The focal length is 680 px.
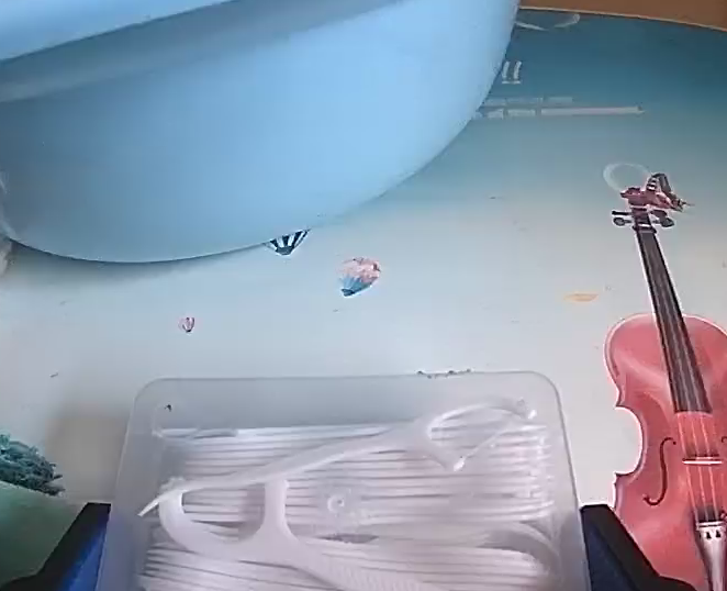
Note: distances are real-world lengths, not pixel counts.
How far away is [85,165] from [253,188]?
0.129 ft

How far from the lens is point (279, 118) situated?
0.453ft

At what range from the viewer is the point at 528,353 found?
154 millimetres

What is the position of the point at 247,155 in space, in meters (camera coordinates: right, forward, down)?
(-0.025, 0.143, -0.031)

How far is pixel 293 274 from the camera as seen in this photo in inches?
6.99

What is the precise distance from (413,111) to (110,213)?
0.250 ft

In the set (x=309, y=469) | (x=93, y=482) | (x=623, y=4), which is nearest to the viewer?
(x=309, y=469)

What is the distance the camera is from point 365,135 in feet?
0.507

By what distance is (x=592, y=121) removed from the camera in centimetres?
21.6

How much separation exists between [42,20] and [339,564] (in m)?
0.097

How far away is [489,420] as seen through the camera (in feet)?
0.436

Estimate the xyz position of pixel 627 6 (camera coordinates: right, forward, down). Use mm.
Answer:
(288, 645, -318)

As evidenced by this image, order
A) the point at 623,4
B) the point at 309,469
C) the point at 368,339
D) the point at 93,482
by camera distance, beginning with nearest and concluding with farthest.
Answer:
1. the point at 309,469
2. the point at 93,482
3. the point at 368,339
4. the point at 623,4

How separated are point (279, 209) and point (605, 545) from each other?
0.354 ft

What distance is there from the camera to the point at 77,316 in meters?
0.174

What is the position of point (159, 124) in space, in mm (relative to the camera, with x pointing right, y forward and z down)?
(-40, 127, -34)

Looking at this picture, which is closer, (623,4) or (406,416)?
(406,416)

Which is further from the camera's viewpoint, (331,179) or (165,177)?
(331,179)

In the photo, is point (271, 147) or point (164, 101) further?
point (271, 147)

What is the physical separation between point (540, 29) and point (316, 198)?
0.517 feet

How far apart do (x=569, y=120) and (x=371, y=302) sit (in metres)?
0.103

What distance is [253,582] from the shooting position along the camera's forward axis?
102 mm

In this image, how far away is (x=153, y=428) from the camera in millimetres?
128
